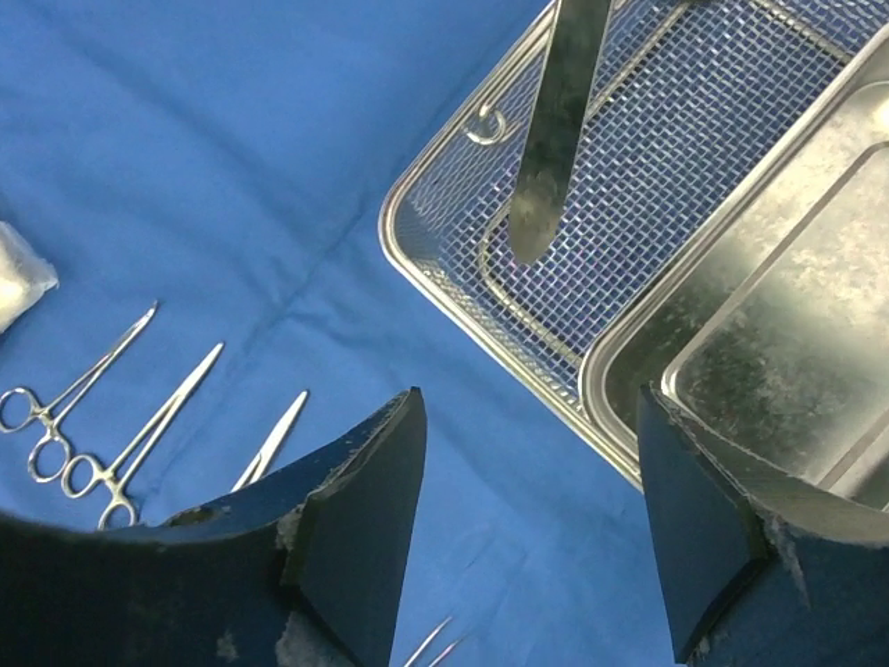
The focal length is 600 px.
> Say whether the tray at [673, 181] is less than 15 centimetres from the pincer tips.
no
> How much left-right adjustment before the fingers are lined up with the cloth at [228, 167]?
left 17.9 centimetres
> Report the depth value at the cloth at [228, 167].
35.0 centimetres
